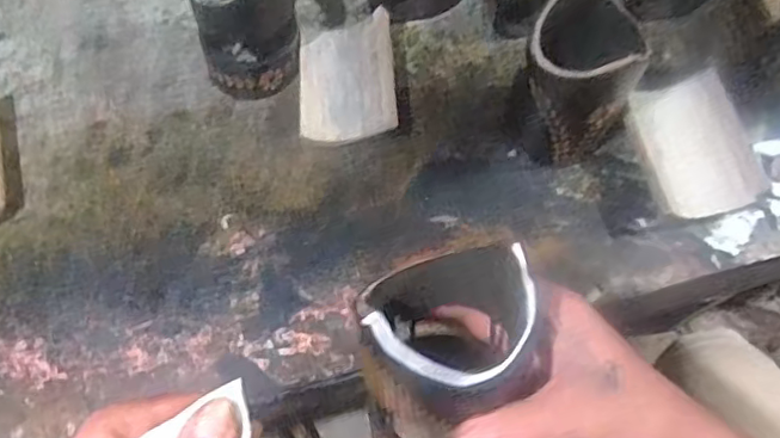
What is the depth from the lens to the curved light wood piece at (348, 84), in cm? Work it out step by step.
Opposite edges: (348, 24), (348, 143)
True size across the view ≈ 10.0 cm
Size in pixels = 143 − 24 = 119 px
Focal length ≈ 670 px
Depth = focal length × true size ÷ size in pixels = 670 × 10.0 ÷ 119 = 56.3 cm
